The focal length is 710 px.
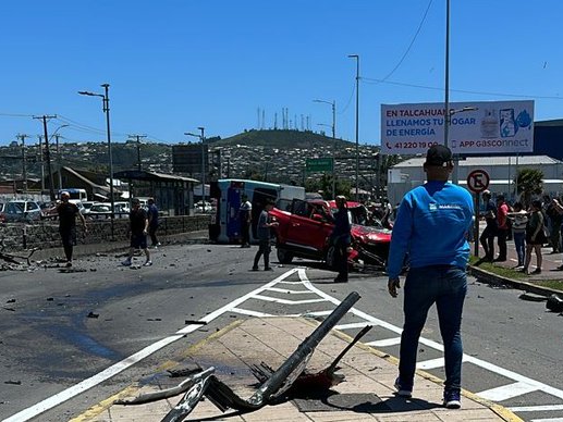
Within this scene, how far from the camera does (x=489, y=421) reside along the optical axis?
508cm

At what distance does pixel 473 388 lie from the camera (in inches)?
255

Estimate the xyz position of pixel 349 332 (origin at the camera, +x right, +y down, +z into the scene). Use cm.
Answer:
(92, 165, 962)

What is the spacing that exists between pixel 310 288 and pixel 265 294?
1.36 meters

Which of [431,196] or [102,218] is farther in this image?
[102,218]

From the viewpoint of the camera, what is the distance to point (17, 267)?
2028cm

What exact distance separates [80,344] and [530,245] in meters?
12.2

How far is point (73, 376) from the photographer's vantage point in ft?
24.3

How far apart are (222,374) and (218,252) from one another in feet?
64.2

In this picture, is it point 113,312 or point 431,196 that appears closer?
point 431,196

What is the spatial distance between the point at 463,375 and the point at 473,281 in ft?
36.5

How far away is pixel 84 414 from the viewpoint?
18.7 ft

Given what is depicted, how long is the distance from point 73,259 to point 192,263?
452 centimetres

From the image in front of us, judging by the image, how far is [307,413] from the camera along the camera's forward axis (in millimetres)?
5352

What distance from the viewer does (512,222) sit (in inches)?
819

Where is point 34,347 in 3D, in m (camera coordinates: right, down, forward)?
(-3.06, 1.70, 8.93)

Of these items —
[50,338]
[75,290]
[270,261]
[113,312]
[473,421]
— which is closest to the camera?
[473,421]

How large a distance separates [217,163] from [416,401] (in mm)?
71400

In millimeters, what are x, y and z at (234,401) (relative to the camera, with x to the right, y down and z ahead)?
(-348, 1423, 5303)

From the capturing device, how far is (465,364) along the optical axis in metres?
7.56

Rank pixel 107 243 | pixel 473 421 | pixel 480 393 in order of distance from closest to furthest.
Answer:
pixel 473 421
pixel 480 393
pixel 107 243

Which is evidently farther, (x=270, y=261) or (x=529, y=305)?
(x=270, y=261)

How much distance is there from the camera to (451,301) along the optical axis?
5440 millimetres
